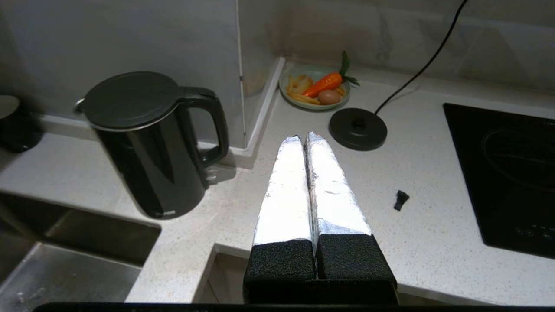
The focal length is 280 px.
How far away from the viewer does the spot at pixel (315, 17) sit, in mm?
about 757 mm
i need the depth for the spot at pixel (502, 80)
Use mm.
about 781 mm
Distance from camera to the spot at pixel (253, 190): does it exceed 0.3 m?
yes
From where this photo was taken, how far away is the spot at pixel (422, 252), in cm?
about 50.2 cm
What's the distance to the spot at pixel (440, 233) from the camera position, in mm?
about 528 mm
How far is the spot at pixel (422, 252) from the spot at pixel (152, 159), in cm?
about 48.0 cm
